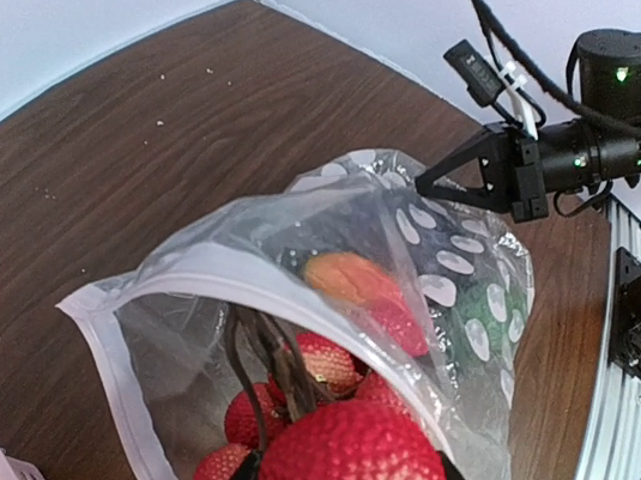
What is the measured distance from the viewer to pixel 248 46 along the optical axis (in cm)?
51.1

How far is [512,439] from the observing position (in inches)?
11.34

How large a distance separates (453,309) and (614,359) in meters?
0.277

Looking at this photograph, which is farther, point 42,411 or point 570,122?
point 570,122

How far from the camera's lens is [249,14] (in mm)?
565

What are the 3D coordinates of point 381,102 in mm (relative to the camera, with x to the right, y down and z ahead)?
(78, -180, 501)

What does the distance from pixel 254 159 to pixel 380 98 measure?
0.211m

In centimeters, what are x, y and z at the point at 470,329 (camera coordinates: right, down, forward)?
(10.1, 6.0, 25.4)

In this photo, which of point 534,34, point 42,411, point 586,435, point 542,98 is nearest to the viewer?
point 42,411

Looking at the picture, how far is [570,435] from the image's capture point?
0.301 m

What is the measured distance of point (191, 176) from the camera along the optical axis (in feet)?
1.195

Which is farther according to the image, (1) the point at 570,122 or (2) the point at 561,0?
(2) the point at 561,0

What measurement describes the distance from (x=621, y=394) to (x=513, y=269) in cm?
23.3

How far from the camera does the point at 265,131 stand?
16.55 inches

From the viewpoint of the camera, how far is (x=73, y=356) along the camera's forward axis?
0.822ft

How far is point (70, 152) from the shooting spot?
34.7 cm

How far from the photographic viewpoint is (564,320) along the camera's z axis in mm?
374

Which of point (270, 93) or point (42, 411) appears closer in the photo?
point (42, 411)

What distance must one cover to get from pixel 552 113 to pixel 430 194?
13.12 inches

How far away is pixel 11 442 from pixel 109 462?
0.258 feet

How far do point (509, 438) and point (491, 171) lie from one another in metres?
0.226

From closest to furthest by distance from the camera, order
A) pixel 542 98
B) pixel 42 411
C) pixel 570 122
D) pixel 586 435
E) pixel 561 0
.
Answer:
pixel 42 411, pixel 570 122, pixel 586 435, pixel 561 0, pixel 542 98

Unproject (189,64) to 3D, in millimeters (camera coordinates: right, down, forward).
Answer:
(-166, -223, 461)
